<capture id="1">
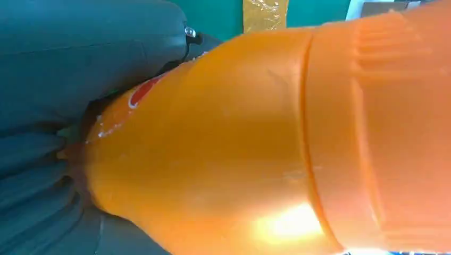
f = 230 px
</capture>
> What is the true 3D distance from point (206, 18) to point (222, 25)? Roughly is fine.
My estimate is 0.03 m.
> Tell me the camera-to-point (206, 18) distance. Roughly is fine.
Approximately 0.31 m.
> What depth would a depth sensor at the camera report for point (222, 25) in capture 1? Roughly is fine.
0.33 m from the camera.
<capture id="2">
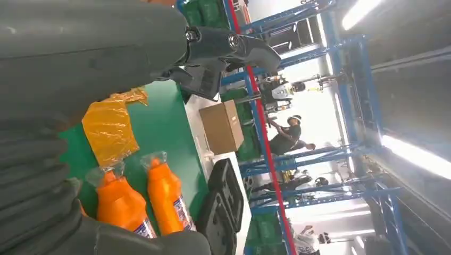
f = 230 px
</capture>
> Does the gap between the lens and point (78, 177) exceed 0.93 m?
No
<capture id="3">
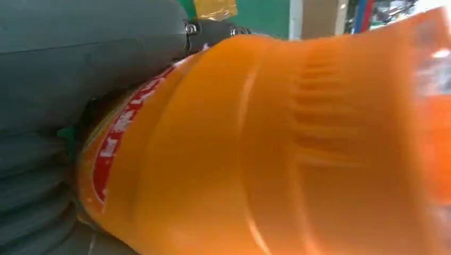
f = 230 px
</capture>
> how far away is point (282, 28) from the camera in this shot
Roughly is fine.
Roughly 0.70 m from the viewpoint.
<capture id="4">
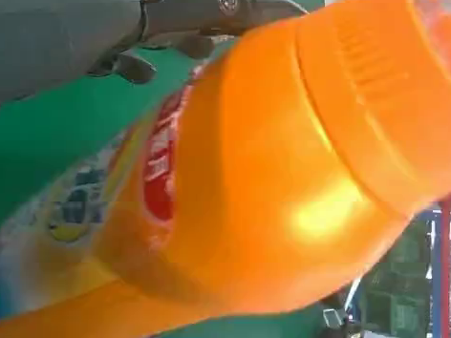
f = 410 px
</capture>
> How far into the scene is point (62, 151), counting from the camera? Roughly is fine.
Maybe 0.31 m.
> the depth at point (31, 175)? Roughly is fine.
Its depth is about 0.29 m.
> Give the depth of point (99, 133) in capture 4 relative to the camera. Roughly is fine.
It's roughly 0.34 m from the lens.
